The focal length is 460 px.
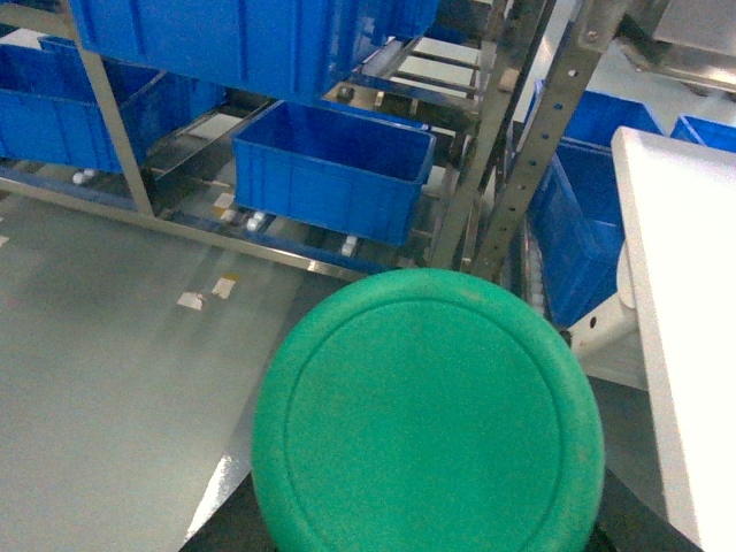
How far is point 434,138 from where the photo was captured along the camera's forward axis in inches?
45.68

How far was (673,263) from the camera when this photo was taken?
16.65 inches

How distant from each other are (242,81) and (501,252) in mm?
566

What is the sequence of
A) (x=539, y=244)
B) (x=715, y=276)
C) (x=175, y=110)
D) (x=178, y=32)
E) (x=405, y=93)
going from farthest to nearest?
1. (x=175, y=110)
2. (x=539, y=244)
3. (x=405, y=93)
4. (x=178, y=32)
5. (x=715, y=276)

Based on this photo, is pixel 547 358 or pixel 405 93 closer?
pixel 547 358

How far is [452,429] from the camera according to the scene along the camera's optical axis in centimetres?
6.4

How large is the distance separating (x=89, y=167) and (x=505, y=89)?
3.234 ft

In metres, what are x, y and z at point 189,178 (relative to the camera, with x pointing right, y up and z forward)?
(-0.473, 0.268, 1.134)

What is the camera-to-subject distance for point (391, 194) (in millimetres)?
983

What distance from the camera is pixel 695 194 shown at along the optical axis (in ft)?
1.64

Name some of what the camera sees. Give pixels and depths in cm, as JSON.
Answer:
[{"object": "green button", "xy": [428, 420], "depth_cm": 6.4}]

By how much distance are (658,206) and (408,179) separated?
846mm

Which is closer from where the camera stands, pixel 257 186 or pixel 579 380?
pixel 579 380

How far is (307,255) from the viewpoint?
3.315 ft

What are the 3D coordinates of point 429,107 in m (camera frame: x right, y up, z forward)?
(0.077, 0.272, 0.693)

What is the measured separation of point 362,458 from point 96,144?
4.067ft

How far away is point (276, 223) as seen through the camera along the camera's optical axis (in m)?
1.42

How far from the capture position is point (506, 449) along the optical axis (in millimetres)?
63
